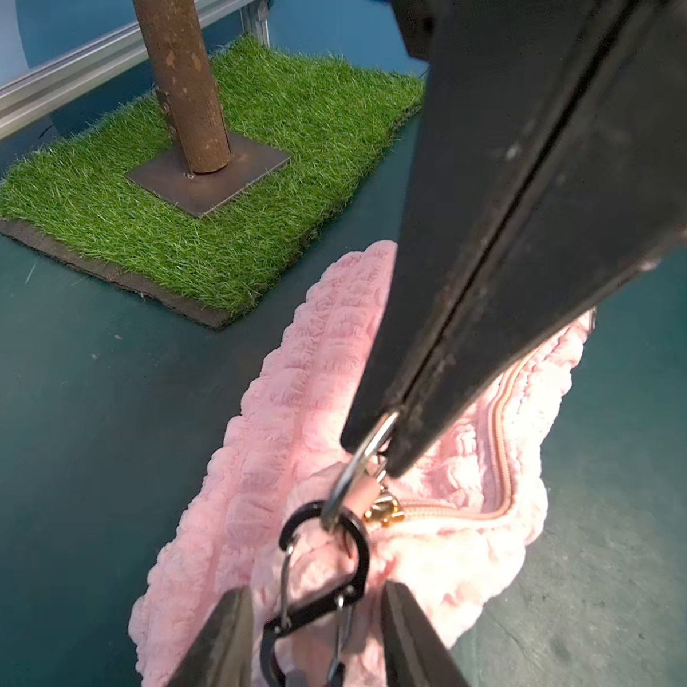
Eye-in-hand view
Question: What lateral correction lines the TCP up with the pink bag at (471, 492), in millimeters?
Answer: right 49 mm

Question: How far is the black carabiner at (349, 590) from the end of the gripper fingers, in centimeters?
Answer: 1.3 cm

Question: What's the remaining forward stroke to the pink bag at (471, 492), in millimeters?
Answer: 30 mm

